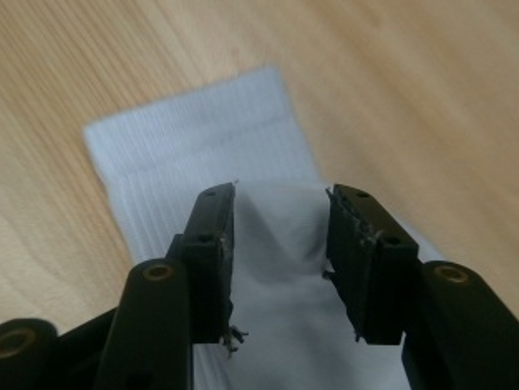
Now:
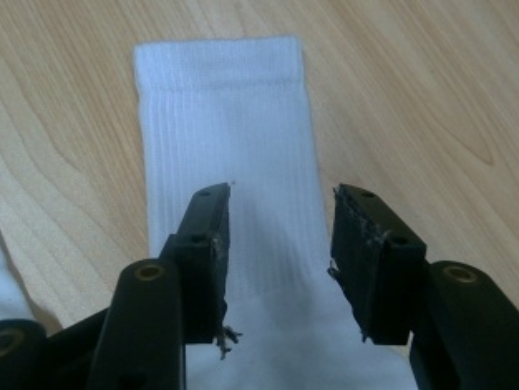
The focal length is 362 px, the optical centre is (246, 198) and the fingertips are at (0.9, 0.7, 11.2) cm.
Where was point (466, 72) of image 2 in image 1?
[502, 102]
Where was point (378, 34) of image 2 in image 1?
[398, 68]
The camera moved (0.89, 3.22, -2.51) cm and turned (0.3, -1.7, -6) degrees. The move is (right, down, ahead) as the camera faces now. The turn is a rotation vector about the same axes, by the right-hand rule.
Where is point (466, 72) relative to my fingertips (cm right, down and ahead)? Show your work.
Match in image 1: (502, 102)
Lens distortion: small
With the camera's turn undone = (502, 102) rotated by (-0.3, 1.7, 6) degrees = (527, 130)
Shift in x = 527 − 466 = 61 px
Pixels from centre = 527 − 246 = 281 px
Depth = (focal length × move right − pixels from centre × move ahead) / shift = (362 × 0.89 − 281 × (-2.51)) / 61 = (322.18 − (-705.31)) / 61 = 1027.49 / 61 = 16.8 cm
Right of the camera ≈ 10.3 cm
Down from the camera ≈ -6.0 cm
From the fingertips = (right, down, depth) − fingertips = (10.3, -6.0, 16.8) − (0.9, 0.7, 11.2) = (9.4, -6.7, 5.6) cm
Between the fingers? no
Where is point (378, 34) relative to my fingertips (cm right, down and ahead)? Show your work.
Match in image 1: (398, 68)
Lens distortion: small
With the camera's turn undone = (398, 68) rotated by (-0.3, 1.7, 6) degrees = (423, 86)
Shift in y = 86 − 34 = 52 px
Pixels from centre = 86 − 198 = -112 px
Depth = (focal length × move down − pixels from centre × move ahead) / shift = (362 × 3.22 − (-112) × (-2.51)) / 52 = (1165.64 − 281.12) / 52 = 884.52 / 52 = 17.0 cm
Right of the camera ≈ 6.3 cm
Down from the camera ≈ -7.9 cm
From the fingertips = (right, down, depth) − fingertips = (6.3, -7.9, 17.0) − (0.9, 0.7, 11.2) = (5.4, -8.6, 5.8) cm
Between the fingers? no
